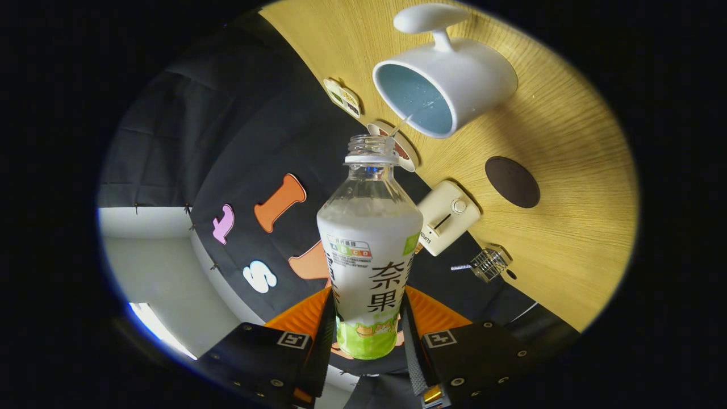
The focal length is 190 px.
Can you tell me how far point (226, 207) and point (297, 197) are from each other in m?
0.474

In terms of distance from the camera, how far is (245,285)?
2.643 ft

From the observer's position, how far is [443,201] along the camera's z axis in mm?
336

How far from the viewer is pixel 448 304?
608mm

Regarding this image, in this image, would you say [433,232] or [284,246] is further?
[284,246]

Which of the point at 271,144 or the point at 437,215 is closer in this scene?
the point at 437,215

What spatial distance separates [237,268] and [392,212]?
1098mm

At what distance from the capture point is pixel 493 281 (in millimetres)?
571

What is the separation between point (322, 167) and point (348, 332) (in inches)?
25.02

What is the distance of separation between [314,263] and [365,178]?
673 mm

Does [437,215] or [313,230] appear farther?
[313,230]

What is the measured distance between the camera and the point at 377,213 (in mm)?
83

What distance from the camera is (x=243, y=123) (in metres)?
0.692

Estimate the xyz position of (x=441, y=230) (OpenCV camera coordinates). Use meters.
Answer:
(0.139, 0.043, 0.343)

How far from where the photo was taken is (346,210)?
85 millimetres

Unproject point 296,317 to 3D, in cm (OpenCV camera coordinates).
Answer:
(-4.6, 7.5, 9.1)

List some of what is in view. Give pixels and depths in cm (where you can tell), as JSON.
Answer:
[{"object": "bottle", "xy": [370, 250], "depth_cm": 8.1}, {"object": "cream toaster", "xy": [447, 215], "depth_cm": 33.6}, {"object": "dark round coaster", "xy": [512, 182]}, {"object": "small wire basket", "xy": [489, 264]}, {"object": "cup", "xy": [448, 86]}, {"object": "wooden worktop", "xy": [568, 171]}]

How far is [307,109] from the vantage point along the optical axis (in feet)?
2.115
